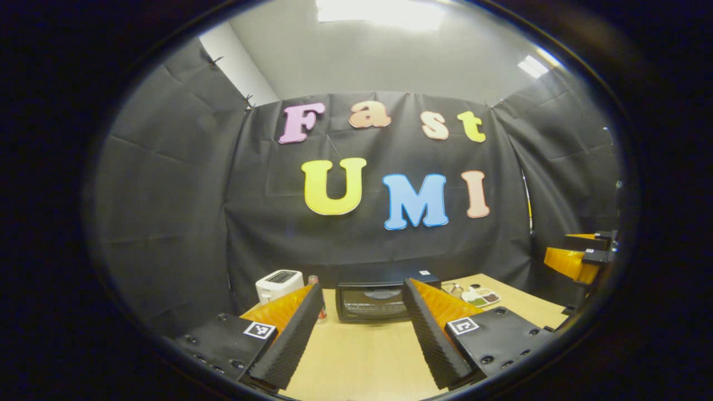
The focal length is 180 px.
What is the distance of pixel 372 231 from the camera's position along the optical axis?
910mm

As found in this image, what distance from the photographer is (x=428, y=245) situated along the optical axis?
2.921 ft

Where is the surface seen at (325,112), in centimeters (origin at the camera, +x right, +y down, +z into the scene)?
(-21.9, -71.2, 106.6)

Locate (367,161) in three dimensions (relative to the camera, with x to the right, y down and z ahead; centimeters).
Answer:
(5.9, -27.0, 97.8)

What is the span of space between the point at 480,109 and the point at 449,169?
879mm

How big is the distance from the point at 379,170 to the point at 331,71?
2.257 m

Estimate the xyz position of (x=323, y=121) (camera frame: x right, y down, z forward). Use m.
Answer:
(-0.218, -0.621, 1.048)

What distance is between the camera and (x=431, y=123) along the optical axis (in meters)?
1.027

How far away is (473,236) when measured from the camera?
0.891 metres

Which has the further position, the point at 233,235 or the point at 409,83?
the point at 409,83

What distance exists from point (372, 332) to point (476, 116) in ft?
5.642

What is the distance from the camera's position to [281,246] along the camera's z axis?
89.3cm

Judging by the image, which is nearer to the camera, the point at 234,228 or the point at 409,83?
the point at 234,228

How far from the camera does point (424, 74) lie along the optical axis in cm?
181.1

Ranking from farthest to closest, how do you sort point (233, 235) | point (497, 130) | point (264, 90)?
1. point (264, 90)
2. point (497, 130)
3. point (233, 235)

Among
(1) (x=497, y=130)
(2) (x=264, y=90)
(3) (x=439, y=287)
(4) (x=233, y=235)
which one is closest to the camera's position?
(3) (x=439, y=287)

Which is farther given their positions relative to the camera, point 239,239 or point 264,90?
point 264,90

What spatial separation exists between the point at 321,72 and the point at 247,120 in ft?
5.707

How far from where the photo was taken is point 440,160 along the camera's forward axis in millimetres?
980

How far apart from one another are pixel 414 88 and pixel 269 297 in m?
3.188

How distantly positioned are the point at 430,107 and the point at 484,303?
1.393 m

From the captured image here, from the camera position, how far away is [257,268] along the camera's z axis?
87.0 centimetres

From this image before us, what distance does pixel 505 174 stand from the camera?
3.083ft
